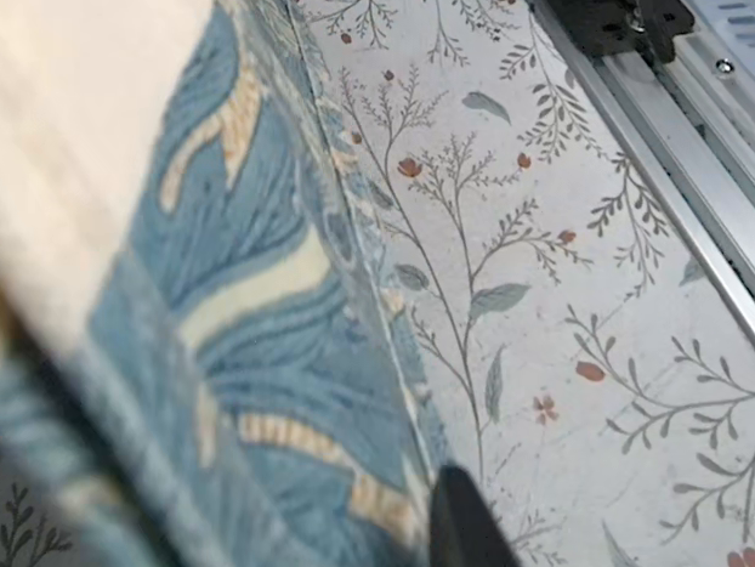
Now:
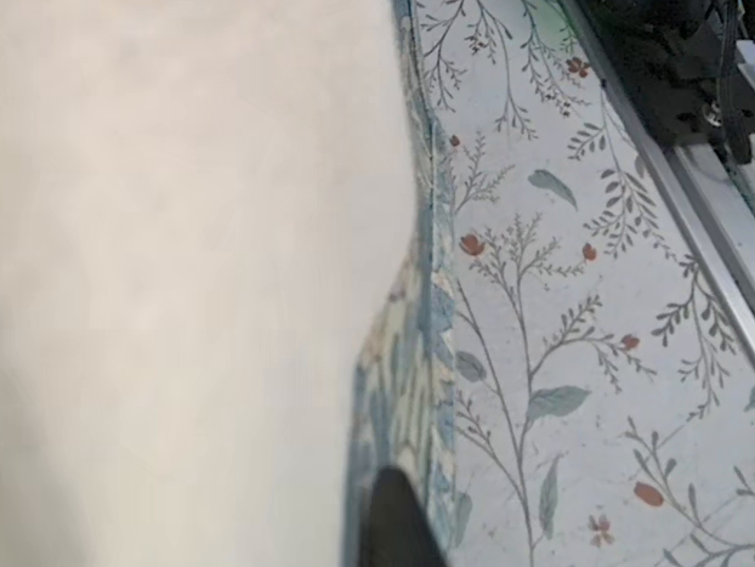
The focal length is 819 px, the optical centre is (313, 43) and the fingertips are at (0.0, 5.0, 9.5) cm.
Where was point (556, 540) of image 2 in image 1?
[503, 423]
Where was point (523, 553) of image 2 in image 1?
[472, 438]
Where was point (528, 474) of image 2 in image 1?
[473, 367]
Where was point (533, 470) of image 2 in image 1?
[478, 363]
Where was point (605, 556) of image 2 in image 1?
[550, 432]
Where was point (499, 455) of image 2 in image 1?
[444, 354]
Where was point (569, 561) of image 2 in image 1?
[516, 440]
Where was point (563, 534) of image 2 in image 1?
[509, 417]
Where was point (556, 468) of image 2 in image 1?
[500, 358]
